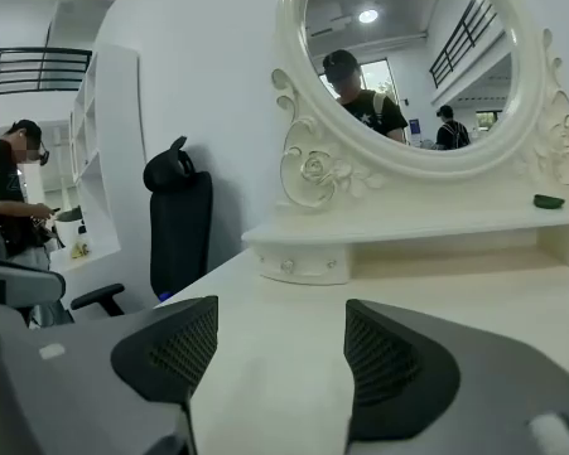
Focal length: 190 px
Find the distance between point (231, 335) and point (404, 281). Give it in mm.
258 millimetres
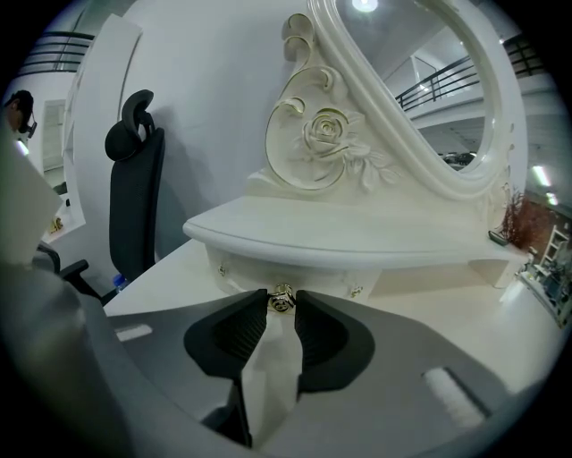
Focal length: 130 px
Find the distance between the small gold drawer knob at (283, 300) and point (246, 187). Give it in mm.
165 millimetres
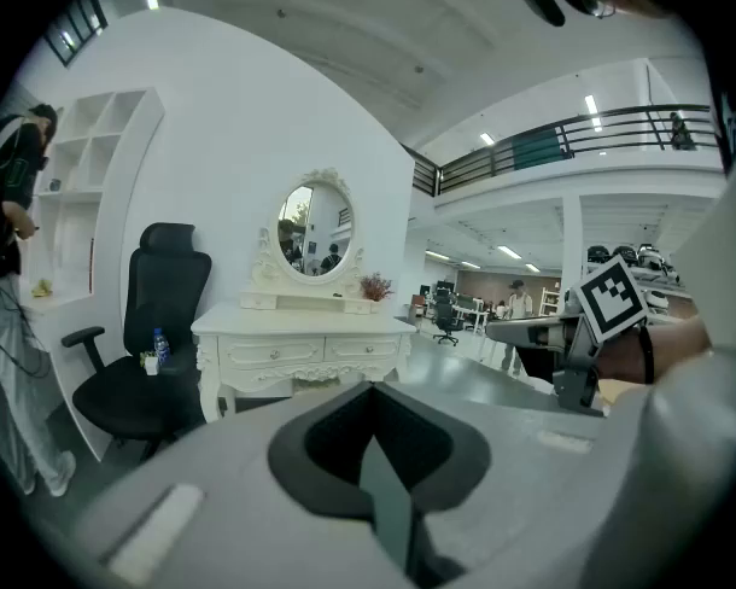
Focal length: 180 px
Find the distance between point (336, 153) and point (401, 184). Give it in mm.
538 millimetres
